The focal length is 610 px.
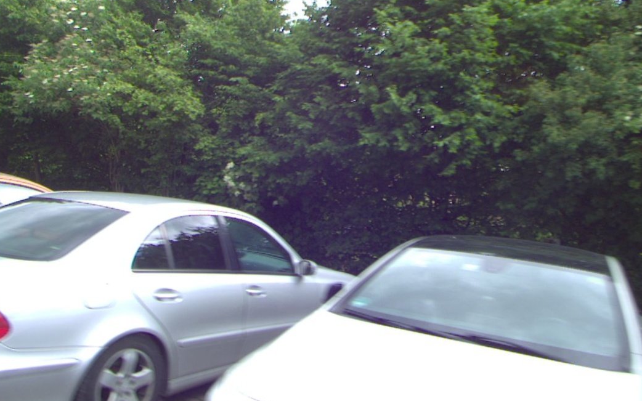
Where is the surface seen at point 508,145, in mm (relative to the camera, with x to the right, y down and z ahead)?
(3178, -892, 10437)

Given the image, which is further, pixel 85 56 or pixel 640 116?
pixel 85 56

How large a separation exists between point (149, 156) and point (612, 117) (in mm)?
10490

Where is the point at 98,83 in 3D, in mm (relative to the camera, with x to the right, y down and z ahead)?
(-5101, -2580, 13990)

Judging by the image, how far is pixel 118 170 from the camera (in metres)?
16.0

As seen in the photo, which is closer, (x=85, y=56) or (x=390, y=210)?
(x=390, y=210)

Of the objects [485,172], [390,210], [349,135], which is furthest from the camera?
[390,210]

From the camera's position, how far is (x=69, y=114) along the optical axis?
15555 mm

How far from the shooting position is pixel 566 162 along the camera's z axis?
999 cm

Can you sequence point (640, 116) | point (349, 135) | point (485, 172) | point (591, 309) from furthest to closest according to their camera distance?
1. point (349, 135)
2. point (485, 172)
3. point (640, 116)
4. point (591, 309)

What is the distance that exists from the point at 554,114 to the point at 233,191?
246 inches

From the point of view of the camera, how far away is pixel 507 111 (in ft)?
32.6

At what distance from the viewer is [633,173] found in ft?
30.9

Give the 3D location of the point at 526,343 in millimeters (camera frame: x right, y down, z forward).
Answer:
(1554, 1044, 4590)

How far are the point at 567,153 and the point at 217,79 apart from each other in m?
7.82

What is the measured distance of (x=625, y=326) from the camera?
2770 mm

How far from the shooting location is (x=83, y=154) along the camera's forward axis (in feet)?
56.2

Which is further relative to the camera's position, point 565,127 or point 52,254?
point 565,127

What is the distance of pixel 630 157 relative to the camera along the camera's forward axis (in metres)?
9.18

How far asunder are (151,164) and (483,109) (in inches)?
319

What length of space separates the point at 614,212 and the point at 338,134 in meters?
4.92

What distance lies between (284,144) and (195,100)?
209 cm

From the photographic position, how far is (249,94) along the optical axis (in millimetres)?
13096
